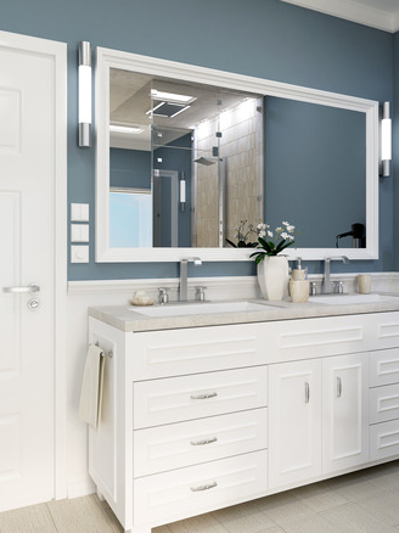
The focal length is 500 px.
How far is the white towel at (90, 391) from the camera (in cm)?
213.3
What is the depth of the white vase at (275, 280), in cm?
271.1
